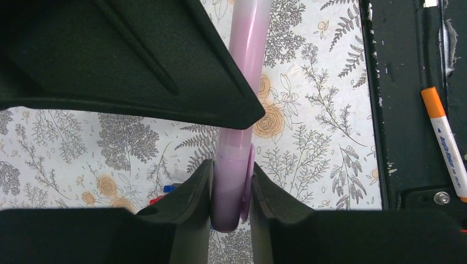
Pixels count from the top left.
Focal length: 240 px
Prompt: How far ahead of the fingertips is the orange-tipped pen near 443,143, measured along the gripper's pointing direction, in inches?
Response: 2.6

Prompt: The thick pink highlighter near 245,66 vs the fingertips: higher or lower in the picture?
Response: Higher.

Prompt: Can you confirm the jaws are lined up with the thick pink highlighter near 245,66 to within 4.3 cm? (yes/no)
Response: No.

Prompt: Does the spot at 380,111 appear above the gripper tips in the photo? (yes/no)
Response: Yes.

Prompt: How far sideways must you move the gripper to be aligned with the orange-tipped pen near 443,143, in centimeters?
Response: 21.5 to the right

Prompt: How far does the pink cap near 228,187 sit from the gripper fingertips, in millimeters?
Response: 43

